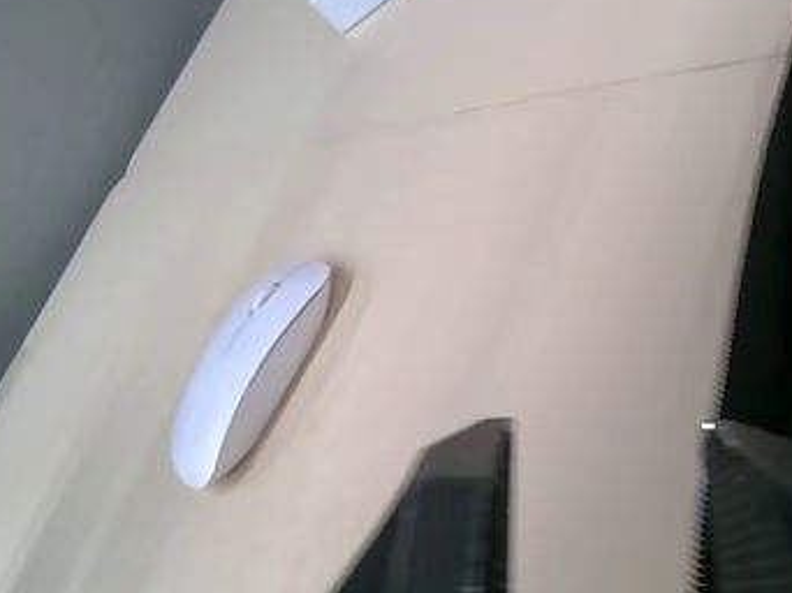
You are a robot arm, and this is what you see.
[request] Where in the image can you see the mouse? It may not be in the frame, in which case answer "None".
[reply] x=251, y=374
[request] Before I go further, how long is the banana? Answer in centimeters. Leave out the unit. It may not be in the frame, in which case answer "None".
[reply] None
